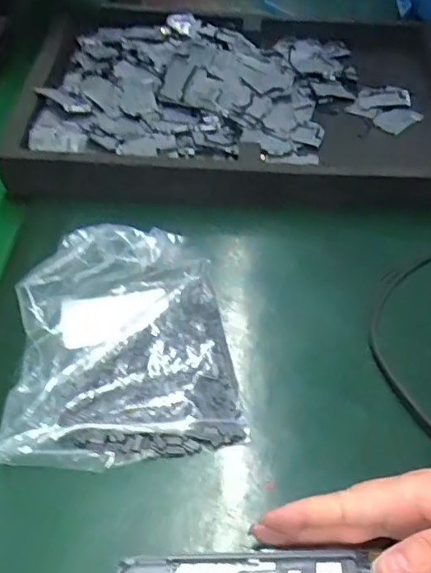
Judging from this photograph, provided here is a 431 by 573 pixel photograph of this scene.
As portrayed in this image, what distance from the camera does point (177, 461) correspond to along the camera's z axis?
0.341 meters

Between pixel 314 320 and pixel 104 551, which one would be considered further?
pixel 314 320

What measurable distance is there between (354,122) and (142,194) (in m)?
0.231

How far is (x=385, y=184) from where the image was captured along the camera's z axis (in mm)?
472

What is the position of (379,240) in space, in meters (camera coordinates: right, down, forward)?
(0.140, -0.039, 0.464)

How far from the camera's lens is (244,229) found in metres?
0.478

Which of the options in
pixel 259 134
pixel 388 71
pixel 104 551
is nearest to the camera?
pixel 104 551

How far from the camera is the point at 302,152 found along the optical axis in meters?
0.523

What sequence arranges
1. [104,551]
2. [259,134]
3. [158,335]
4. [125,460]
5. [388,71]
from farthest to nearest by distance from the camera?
1. [388,71]
2. [259,134]
3. [158,335]
4. [125,460]
5. [104,551]

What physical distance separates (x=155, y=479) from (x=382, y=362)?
181 millimetres

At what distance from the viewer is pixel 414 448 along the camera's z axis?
0.350m

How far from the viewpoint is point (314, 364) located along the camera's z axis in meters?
0.390

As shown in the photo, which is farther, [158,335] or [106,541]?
[158,335]

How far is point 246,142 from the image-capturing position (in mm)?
511

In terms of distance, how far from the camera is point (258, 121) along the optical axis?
21.12 inches

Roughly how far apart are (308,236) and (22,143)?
256 millimetres

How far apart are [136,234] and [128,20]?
373mm

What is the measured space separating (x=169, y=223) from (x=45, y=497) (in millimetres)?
255

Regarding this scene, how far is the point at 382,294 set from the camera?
0.431m

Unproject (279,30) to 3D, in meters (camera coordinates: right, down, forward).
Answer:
(0.075, -0.294, 0.655)

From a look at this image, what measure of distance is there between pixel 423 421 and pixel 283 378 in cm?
10.0

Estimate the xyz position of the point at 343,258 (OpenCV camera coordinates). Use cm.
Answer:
(10.7, -2.3, 45.5)

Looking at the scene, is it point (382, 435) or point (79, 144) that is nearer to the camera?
point (382, 435)
